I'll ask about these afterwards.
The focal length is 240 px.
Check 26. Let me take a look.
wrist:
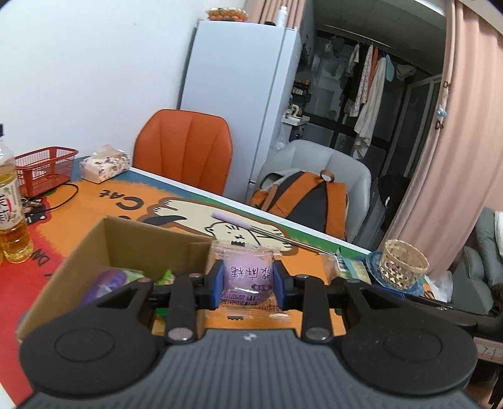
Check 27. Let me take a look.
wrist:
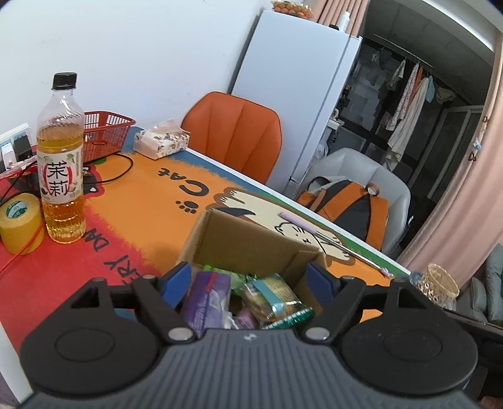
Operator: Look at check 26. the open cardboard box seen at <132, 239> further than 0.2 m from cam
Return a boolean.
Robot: True
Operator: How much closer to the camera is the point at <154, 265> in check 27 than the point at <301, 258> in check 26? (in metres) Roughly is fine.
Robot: 0.17
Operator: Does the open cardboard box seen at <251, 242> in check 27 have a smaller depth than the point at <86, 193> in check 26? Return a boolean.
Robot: True
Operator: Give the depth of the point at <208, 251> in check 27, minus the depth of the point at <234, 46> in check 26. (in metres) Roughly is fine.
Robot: -0.66
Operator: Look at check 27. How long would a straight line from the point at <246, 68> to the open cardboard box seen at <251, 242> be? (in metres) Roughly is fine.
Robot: 1.08
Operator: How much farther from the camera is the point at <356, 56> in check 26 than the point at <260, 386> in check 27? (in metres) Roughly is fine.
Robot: 1.84
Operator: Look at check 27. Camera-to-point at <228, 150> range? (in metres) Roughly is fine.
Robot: 1.10
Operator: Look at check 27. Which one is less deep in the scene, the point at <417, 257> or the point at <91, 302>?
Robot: point at <91, 302>
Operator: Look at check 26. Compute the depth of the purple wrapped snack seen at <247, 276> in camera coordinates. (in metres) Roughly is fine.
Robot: 0.13
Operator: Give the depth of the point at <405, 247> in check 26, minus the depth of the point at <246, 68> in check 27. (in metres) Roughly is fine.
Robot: -0.60
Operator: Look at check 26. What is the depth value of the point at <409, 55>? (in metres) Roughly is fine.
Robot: 1.85
